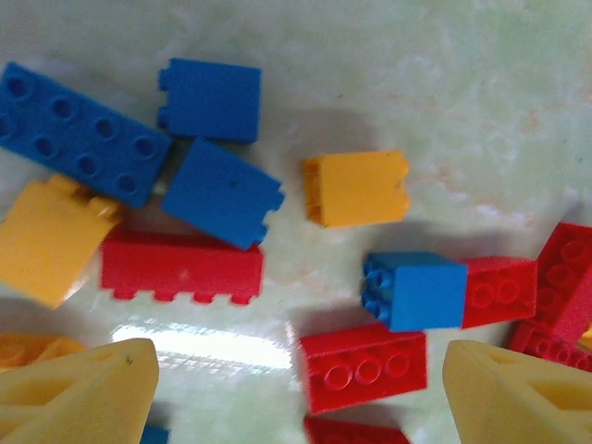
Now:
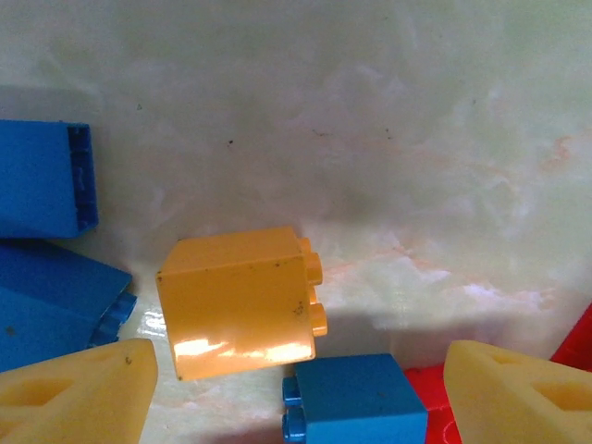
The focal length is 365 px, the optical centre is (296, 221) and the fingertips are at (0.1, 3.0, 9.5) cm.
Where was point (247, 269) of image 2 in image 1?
[371, 156]
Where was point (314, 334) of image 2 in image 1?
[402, 207]
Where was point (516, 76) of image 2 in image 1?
[507, 70]
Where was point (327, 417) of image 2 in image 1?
[408, 264]
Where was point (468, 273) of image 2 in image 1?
[479, 196]
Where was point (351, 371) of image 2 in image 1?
[411, 255]
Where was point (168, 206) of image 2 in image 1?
[298, 134]
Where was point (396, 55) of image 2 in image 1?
[438, 52]
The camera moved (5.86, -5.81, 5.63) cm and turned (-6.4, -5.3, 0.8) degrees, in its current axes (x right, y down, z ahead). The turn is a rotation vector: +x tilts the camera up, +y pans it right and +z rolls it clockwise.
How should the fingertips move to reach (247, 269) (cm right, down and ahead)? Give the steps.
In image 1: (371, 156)
Lens distortion: small
Corrected for the turn = (371, 156) rotated by (6.4, 5.3, -0.8) degrees = (408, 109)
Disparity in x = 408 − 247 = 161 px
Pixels from centre = 408 − 296 = 112 px
Depth = (focal length × move right − pixels from centre × move ahead) / disparity = (365 × 5.86 − 112 × 5.63) / 161 = (2138.9 − 630.56) / 161 = 1508.34 / 161 = 9.4 cm
Right of the camera = (x − centre x) × depth / focal length = (247 − 296) × 9.4 / 365 = -1.3 cm
Down from the camera = (y − centre y) × depth / focal length = (269 − 221) × 9.4 / 365 = 1.2 cm
From the fingertips = (right, down, depth) − fingertips = (-1.3, 1.2, 9.4) − (0.1, 3.0, 9.5) = (-1.4, -1.8, -0.1) cm
Between the fingers? maybe
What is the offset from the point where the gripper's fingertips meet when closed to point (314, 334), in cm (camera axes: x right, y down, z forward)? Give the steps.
In image 1: (402, 207)
Lens distortion: small
Corrected for the turn = (402, 207) rotated by (6.4, 5.3, -0.8) degrees = (441, 163)
Disparity in y = 163 − 334 = -171 px
Pixels from centre = 163 − 221 = -58 px
Depth = (focal length × move down − pixels from centre × move ahead) / disparity = (365 × (-5.81) − (-58) × 5.63) / (-171) = (-2120.65 − (-326.54)) / (-171) = -1794.11 / (-171) = 10.5 cm
Right of the camera = (x − centre x) × depth / focal length = (314 − 296) × 10.5 / 365 = 0.5 cm
Down from the camera = (y − centre y) × depth / focal length = (334 − 221) × 10.5 / 365 = 3.3 cm
From the fingertips = (right, down, depth) − fingertips = (0.5, 3.3, 10.5) − (0.1, 3.0, 9.5) = (0.4, 0.3, 1.0) cm
Between the fingers? maybe
